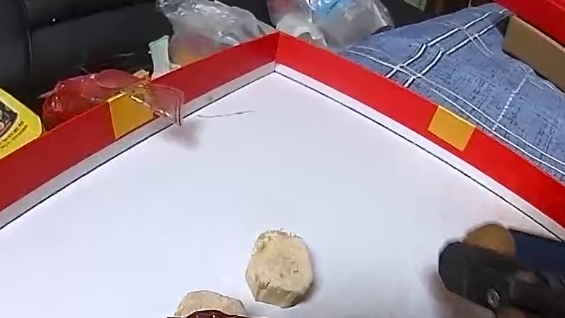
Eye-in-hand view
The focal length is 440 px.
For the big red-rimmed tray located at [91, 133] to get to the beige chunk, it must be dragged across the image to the right.
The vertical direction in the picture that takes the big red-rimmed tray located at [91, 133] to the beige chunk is down.
